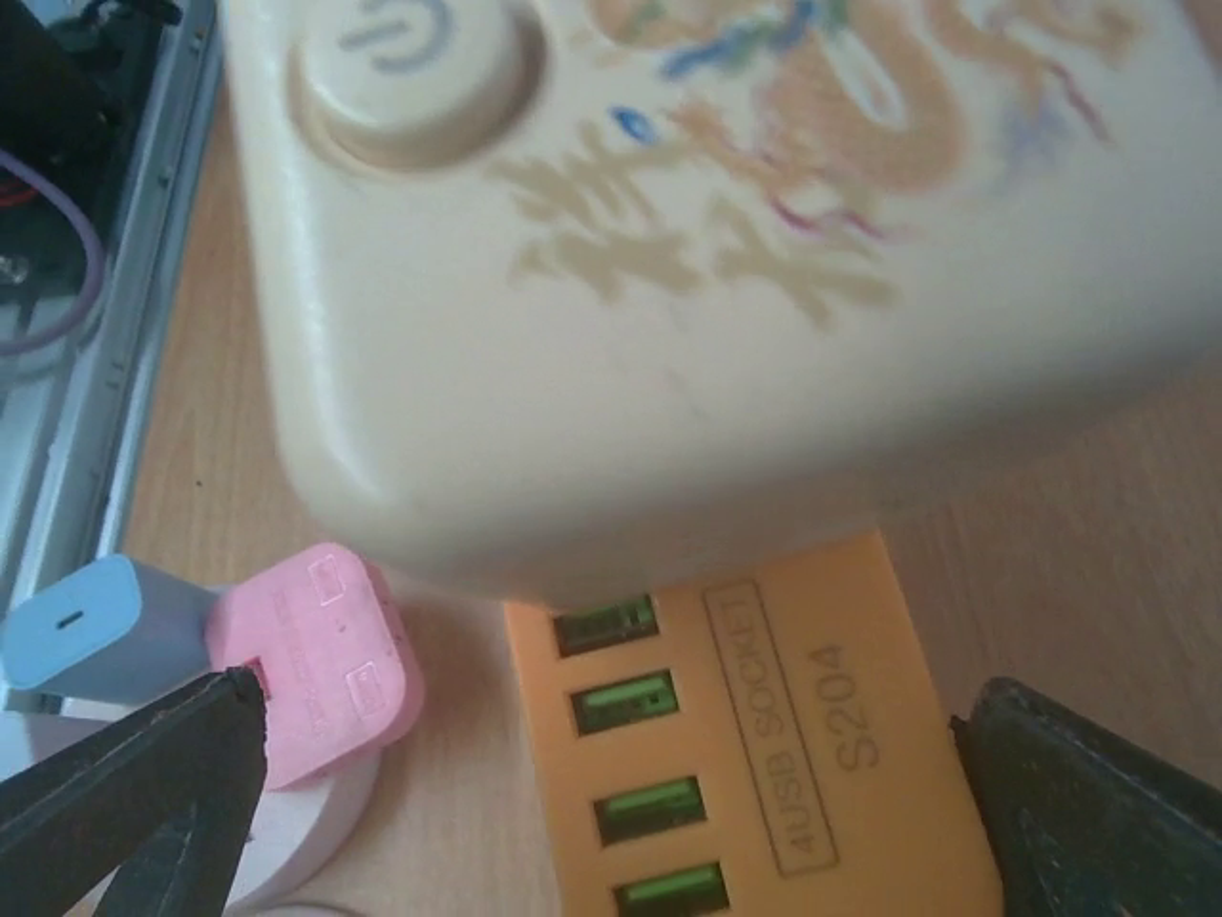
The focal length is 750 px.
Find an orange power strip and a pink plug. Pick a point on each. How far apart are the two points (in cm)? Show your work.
Orange power strip: pixel (745, 749), depth ≈ 8.9 cm
Pink plug: pixel (316, 625), depth ≈ 22.7 cm
Offset in the image plane ≈ 10.6 cm
Depth offset = 22.7 − 8.9 = 13.8 cm
Distance = √(offset in the image plane² + depth offset²) = √(10.6² + 13.8²) = 17.4 cm
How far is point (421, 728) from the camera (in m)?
0.26
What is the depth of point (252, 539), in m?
0.29
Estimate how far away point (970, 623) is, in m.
0.24
